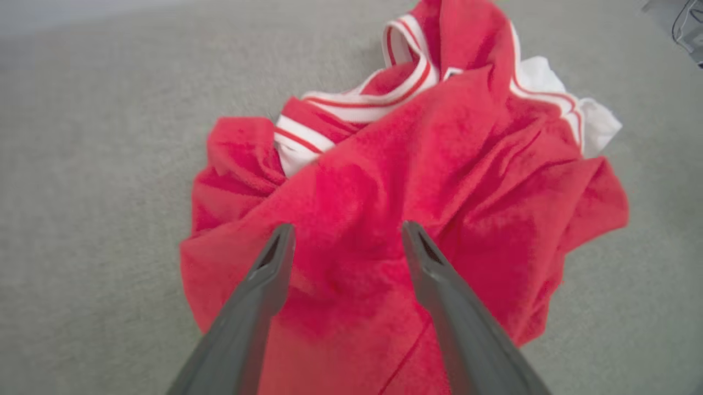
> Is the point at (107, 374) less than 30 cm from the camera? True or false?
True
> Please tell me the depth of the point at (115, 174) as seen from the camera. In cm, please. A rough figure will do. Leave out the unit.
17
> Quick check: how far is the point at (585, 14) from the point at (212, 107)? In cm, please. A rough figure will do. Leave out the unit.
47
